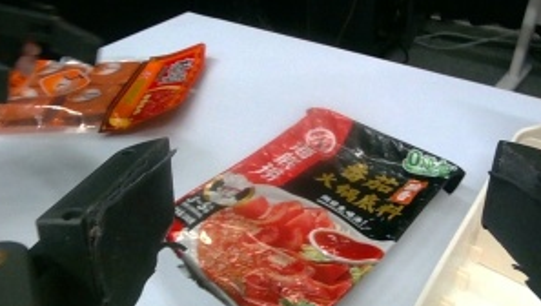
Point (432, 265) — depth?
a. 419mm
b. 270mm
b
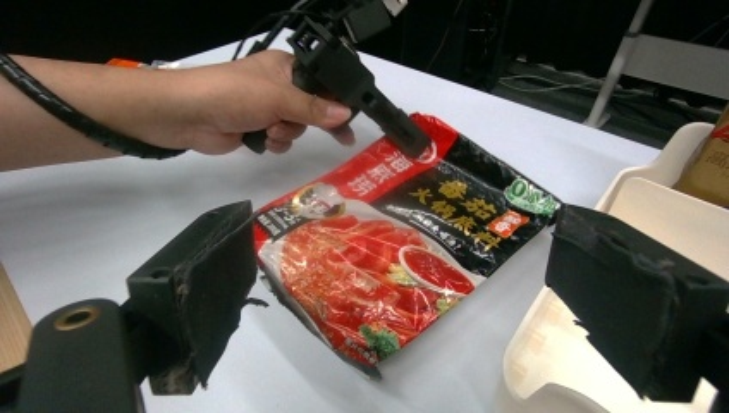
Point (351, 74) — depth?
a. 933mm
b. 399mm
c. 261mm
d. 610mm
c
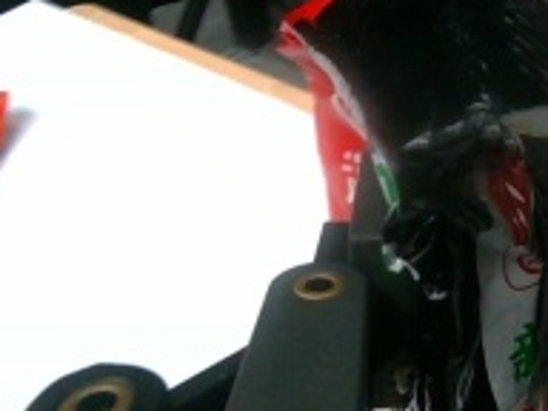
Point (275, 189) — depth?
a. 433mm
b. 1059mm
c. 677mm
a
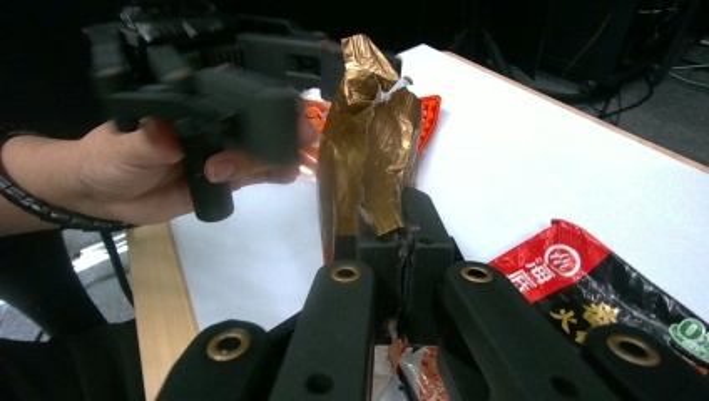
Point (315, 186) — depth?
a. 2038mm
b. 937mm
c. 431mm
c
